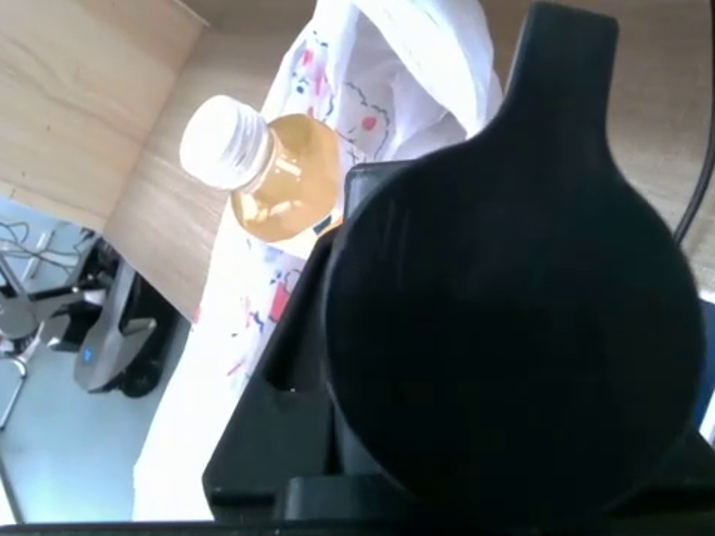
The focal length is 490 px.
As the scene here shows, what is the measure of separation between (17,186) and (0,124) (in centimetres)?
7.4

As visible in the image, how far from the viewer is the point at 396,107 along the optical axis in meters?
0.401

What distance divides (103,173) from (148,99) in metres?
0.114

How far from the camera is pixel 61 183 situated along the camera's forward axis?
2.081 ft

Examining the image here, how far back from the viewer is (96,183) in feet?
2.156

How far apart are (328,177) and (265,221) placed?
1.49 inches

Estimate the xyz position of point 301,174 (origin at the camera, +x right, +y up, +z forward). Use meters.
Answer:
(-0.027, 0.046, 0.241)

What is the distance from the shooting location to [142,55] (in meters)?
0.634

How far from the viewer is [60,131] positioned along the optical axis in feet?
2.004

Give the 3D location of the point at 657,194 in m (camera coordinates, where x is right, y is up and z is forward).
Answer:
(0.167, 0.041, 0.261)

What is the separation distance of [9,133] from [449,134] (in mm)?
523

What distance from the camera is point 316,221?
0.248 meters

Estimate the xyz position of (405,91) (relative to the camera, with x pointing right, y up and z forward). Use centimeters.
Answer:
(4.0, 14.4, 39.5)

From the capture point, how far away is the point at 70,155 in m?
0.627

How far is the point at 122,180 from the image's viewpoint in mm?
673

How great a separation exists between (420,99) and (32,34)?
469 millimetres

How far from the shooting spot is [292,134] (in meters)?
0.243

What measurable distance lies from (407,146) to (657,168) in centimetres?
18.2
